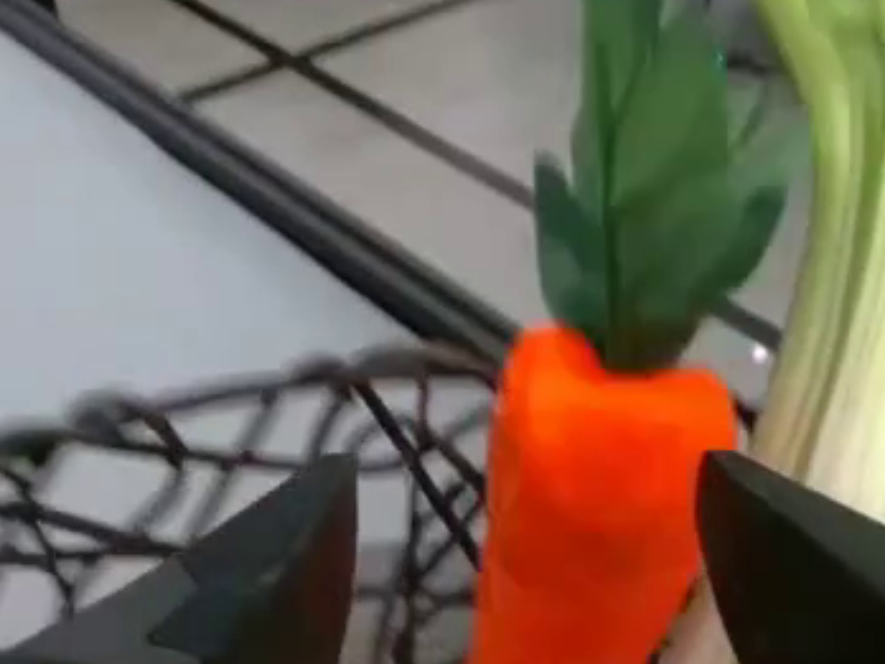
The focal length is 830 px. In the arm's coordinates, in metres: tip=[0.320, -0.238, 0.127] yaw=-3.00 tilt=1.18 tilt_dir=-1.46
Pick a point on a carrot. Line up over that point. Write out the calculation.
Carrot: pixel (583, 520)
Going straight down, the gripper lands at: (497, 605)
Offset right in the picture ~ 0.011 m
Offset up in the picture ~ 0.005 m
Picture right, in the arm's axes = (cos(yaw), sin(yaw)) = (cos(-3.00), sin(-3.00)) = (-0.990, -0.141)
Picture up, in the arm's axes = (-sin(yaw), cos(yaw)) = (0.141, -0.990)
Move = offset right * picture right + offset up * picture up = 0.011 * (-0.990, -0.141) + 0.005 * (0.141, -0.990) = (-0.010, -0.007) m
Goal = tip + move = (0.320, -0.238) + (-0.010, -0.007) = (0.310, -0.245) m
Length of the move = sqrt((-0.010)**2 + (-0.007)**2) = 0.012 m
Lined up to begin with (within 0.02 m)? 0.012 < 0.02, so yes
